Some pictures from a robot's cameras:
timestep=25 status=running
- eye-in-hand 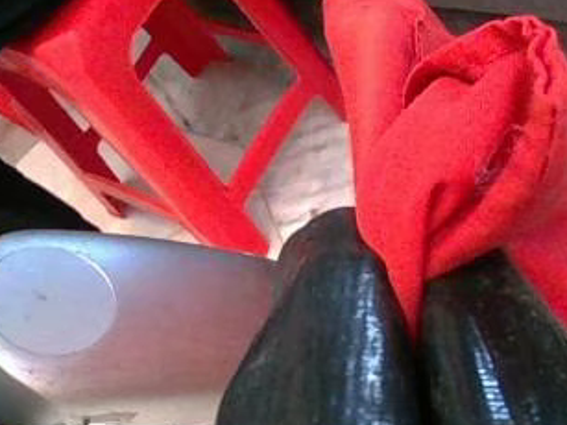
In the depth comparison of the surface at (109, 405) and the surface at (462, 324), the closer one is the surface at (462, 324).
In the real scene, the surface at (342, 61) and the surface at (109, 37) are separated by 0.77m, point to point.
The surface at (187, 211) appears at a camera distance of 0.95m.
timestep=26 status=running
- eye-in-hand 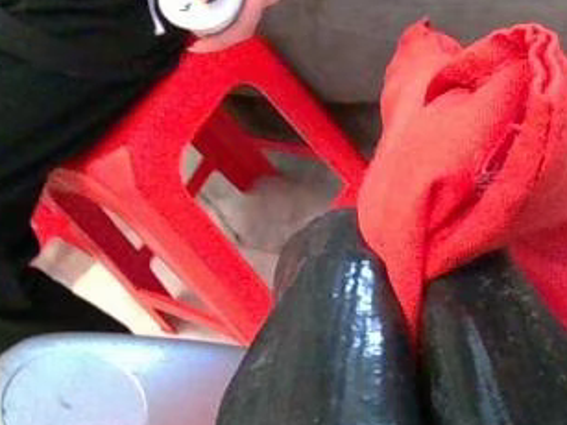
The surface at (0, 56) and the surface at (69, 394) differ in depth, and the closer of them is the surface at (69, 394).
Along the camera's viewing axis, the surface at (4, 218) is 0.82m out.
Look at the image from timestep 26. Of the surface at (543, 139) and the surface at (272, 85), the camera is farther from the surface at (272, 85).
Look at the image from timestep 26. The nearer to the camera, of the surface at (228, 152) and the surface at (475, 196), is the surface at (475, 196).
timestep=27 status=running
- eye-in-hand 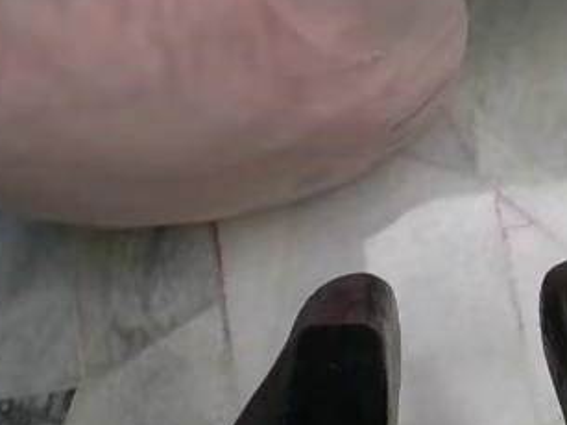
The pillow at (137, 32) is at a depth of 0.44m.
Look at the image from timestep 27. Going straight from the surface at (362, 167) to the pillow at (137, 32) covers 0.25m.
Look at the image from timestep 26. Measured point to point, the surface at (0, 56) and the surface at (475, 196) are 0.80m apart.
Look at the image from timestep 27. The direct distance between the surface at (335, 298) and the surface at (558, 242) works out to 0.62m.
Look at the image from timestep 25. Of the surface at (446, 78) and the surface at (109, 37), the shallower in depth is the surface at (446, 78).
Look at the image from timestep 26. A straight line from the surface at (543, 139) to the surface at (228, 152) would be 1.17m long.
